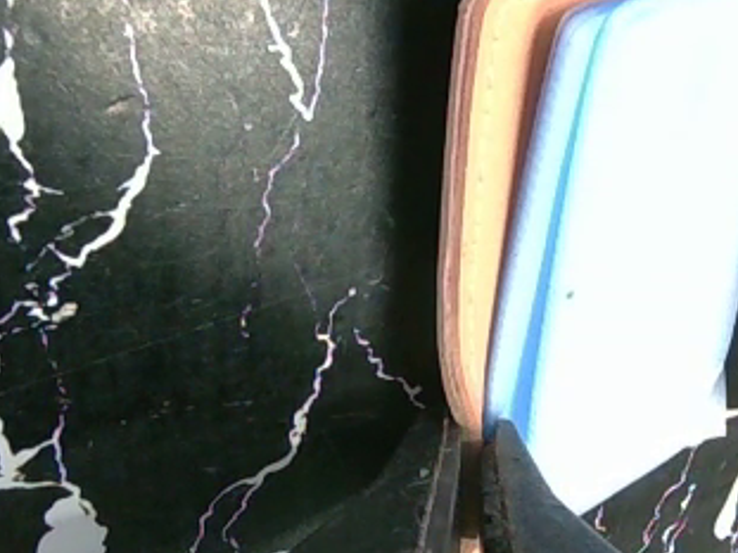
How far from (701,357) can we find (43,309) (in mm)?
117

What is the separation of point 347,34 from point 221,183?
0.022 m

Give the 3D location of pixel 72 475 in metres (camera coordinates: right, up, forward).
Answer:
(-0.035, -0.024, 0.115)

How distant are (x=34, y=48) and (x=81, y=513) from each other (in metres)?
0.058

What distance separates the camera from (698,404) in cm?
17.7

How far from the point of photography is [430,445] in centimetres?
12.8

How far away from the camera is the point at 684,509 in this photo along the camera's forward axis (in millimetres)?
216

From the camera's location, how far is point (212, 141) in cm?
10.5

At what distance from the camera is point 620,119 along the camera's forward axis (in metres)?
0.123

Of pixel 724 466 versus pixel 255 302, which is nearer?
pixel 255 302

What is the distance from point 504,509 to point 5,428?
5.6cm

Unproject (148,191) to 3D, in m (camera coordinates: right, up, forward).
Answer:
(-0.023, 0.009, 0.103)

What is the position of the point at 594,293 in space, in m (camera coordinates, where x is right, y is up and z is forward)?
(0.034, -0.003, 0.138)

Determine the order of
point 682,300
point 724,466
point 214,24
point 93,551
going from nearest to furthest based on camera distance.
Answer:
point 214,24, point 93,551, point 682,300, point 724,466

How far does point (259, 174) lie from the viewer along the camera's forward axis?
0.110 m

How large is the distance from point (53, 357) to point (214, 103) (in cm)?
3.3

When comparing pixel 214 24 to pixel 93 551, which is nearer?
pixel 214 24

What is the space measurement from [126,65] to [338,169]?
2.9 cm

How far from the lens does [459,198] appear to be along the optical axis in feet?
0.387

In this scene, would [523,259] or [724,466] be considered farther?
[724,466]

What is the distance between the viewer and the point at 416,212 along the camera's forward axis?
12.5cm

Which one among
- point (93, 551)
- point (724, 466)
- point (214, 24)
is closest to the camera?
point (214, 24)

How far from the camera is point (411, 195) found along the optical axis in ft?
0.404
